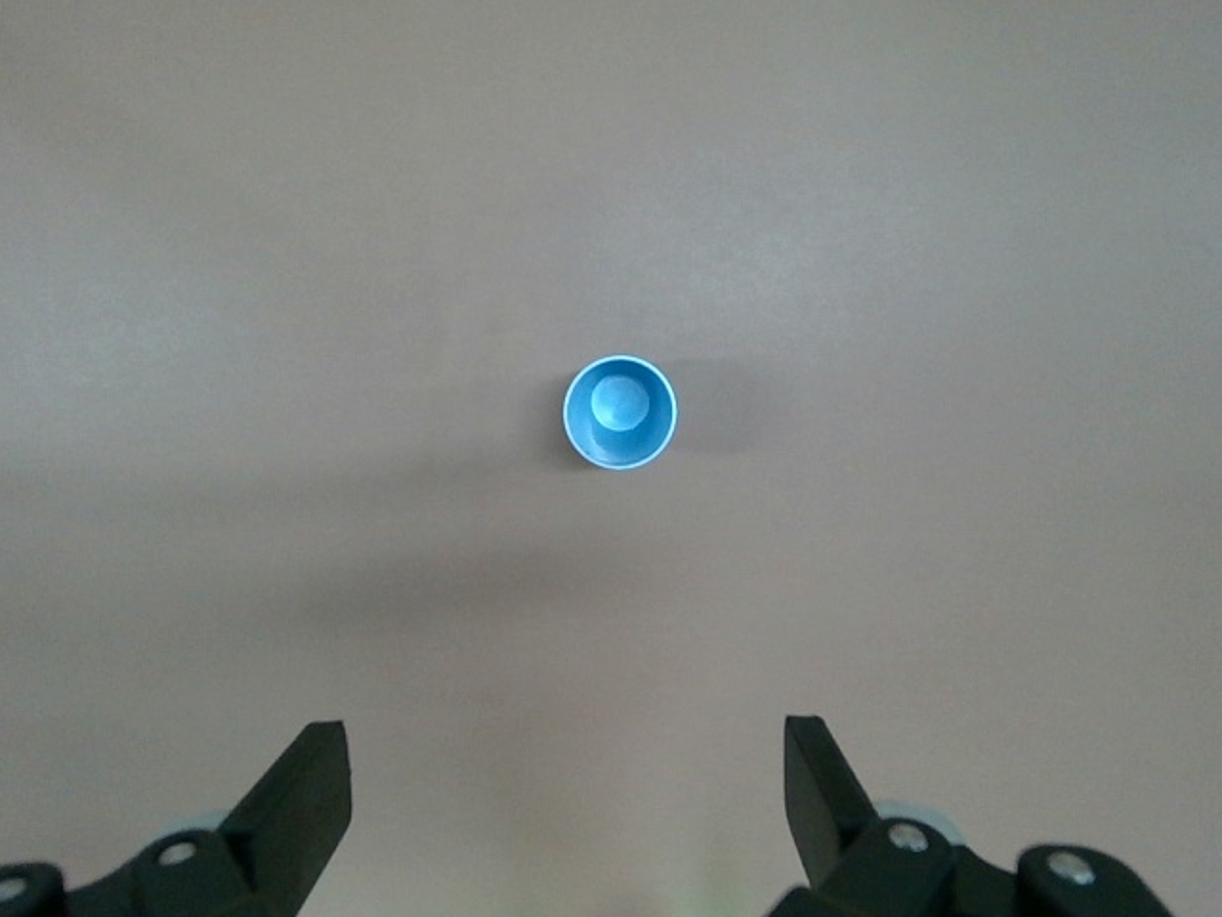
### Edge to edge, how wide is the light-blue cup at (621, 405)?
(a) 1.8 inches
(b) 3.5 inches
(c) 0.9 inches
b

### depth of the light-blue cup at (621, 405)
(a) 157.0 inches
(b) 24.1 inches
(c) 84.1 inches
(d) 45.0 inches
b

